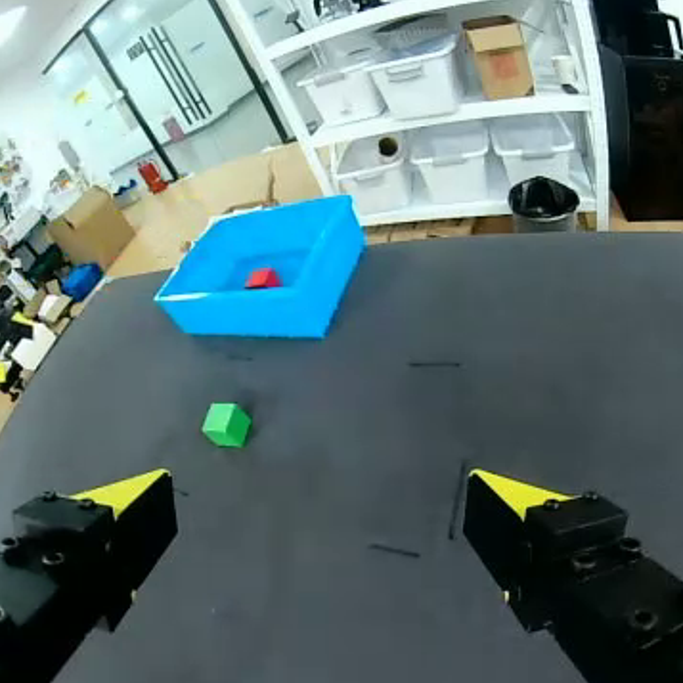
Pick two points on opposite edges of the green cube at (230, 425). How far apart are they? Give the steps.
Real size ≈ 4.7 cm
Endpoints: (201, 425), (251, 425)
Size in the image = 251 - 201 = 50 px
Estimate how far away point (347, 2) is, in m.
1.058
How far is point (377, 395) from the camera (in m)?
0.343
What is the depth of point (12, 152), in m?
2.829
